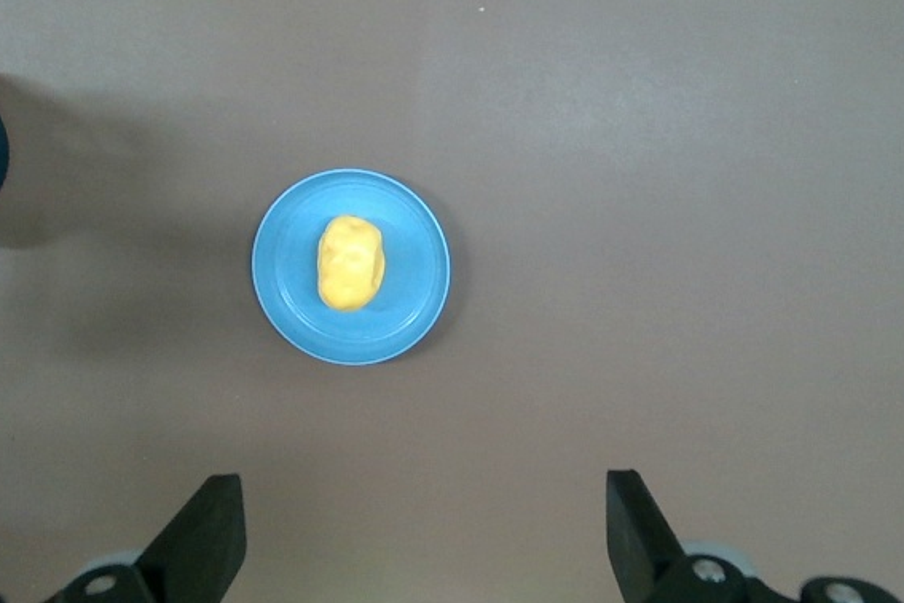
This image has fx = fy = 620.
lens-to-potato at column 349, row 262 distance: 58.9cm
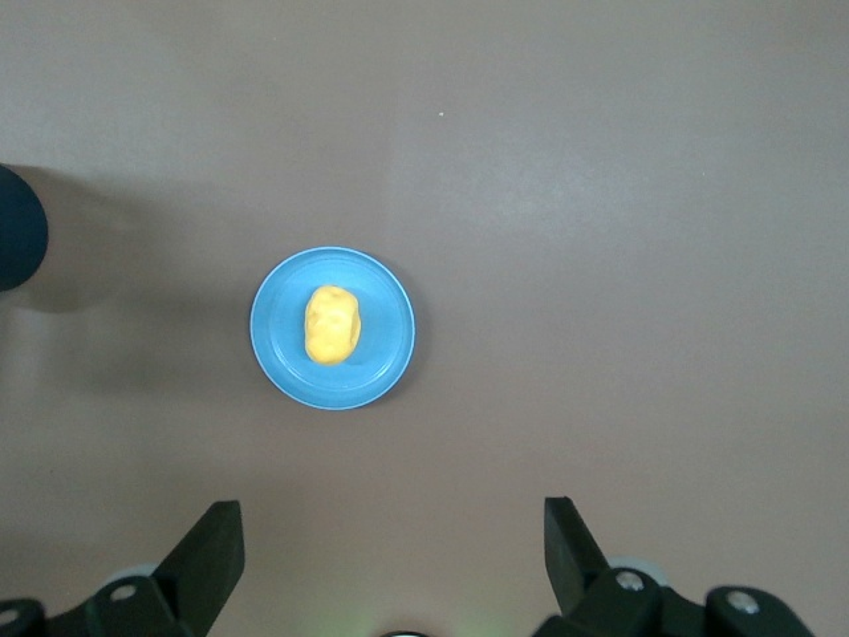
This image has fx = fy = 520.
lens-to-potato at column 333, row 325 distance: 58.9cm
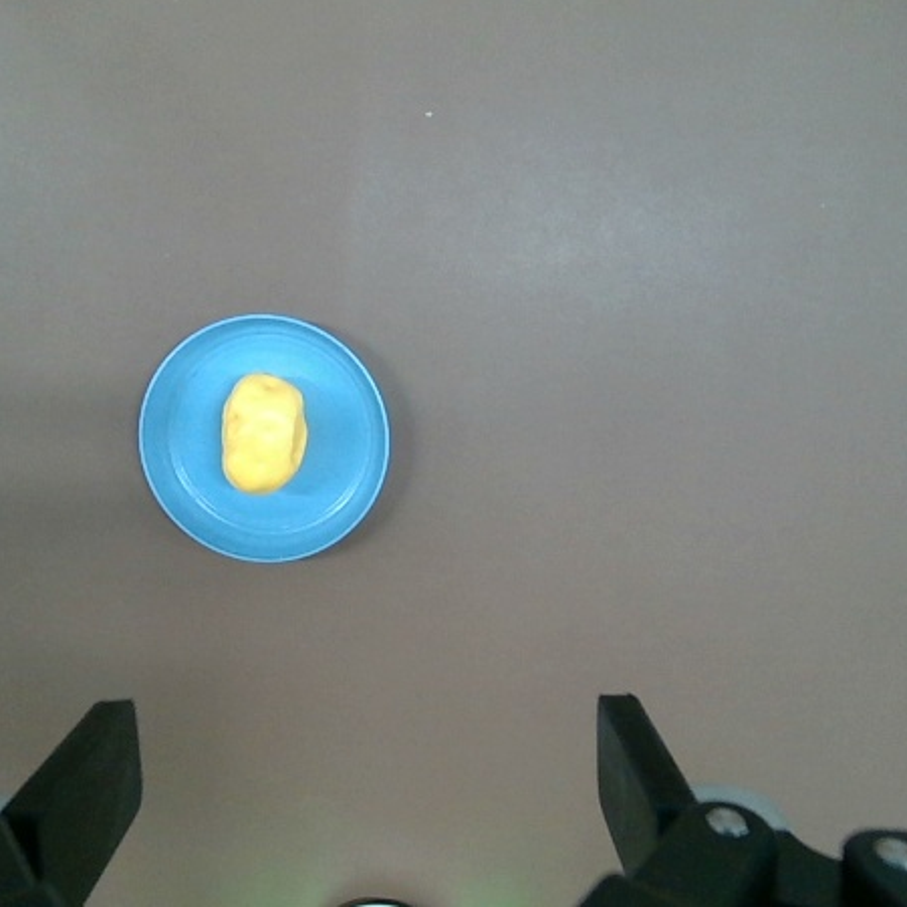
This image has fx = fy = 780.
lens-to-potato at column 263, row 434 distance: 58.9cm
